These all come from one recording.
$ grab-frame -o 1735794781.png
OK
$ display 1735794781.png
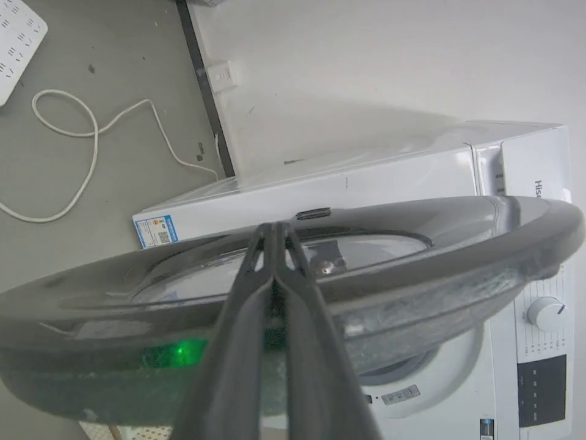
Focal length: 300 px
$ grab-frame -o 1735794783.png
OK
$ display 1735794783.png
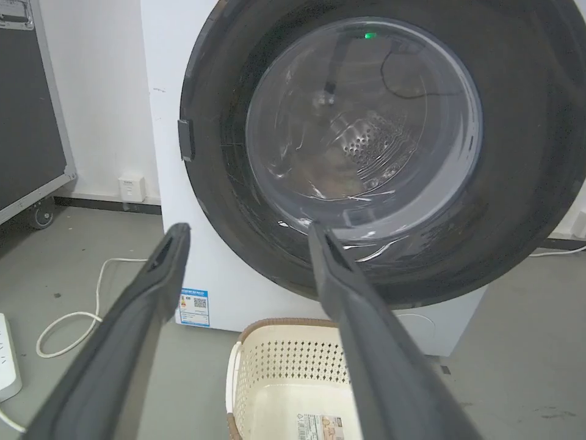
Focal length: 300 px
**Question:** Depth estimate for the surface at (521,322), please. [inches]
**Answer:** 33.6 in

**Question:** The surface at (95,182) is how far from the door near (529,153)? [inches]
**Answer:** 52.9 in

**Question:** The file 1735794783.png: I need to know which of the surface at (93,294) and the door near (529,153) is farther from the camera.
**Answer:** The surface at (93,294)

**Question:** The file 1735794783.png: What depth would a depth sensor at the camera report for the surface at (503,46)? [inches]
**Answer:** 14.7 in

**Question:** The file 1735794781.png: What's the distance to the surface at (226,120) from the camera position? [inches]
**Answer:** 47.3 in

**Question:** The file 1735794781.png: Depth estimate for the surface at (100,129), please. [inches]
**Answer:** 26.9 in

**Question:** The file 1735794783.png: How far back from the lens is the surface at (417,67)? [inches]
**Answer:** 17.1 in

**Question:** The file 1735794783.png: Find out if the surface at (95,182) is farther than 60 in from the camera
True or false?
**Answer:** False

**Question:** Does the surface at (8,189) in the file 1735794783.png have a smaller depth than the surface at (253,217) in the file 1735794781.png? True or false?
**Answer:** False

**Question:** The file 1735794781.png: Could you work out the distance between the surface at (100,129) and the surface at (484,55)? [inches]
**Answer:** 44.4 in

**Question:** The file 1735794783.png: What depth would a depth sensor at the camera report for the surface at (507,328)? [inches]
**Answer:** 32.7 in

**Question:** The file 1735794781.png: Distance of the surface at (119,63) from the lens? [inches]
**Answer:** 30.1 in

